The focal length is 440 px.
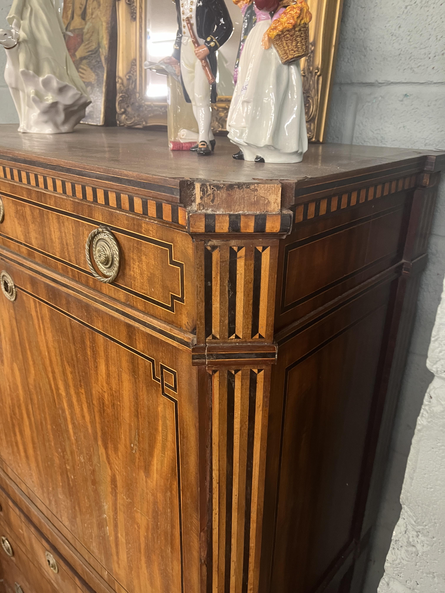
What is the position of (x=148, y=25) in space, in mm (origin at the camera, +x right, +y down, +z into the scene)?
(-170, -629, 1028)

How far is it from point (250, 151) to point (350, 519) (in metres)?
0.82

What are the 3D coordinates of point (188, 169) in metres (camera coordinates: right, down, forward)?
(-0.04, -0.15, 0.53)

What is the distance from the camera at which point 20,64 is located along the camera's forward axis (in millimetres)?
895

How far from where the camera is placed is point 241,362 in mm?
516

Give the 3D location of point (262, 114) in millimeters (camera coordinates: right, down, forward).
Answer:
(54, -242, 591)

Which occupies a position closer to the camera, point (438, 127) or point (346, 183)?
point (346, 183)

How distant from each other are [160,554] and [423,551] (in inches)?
15.4

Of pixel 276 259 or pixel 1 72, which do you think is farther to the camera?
pixel 1 72

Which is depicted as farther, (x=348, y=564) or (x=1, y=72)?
(x=1, y=72)

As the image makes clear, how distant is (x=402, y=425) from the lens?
1051mm

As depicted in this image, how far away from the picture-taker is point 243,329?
1.65 ft

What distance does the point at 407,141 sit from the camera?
0.89 meters

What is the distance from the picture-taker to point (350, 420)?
2.72 ft

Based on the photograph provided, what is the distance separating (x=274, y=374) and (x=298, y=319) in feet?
0.25

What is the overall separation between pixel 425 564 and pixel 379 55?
0.87 meters

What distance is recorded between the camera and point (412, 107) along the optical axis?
0.87 metres

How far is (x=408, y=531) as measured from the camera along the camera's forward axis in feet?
1.71

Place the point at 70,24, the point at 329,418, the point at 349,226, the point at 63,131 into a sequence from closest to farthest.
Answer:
the point at 349,226
the point at 329,418
the point at 63,131
the point at 70,24

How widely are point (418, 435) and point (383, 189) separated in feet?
1.14

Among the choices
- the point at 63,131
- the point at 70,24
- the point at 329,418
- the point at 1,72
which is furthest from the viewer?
the point at 1,72

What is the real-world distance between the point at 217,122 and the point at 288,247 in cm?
58

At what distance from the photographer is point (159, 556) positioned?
70 cm
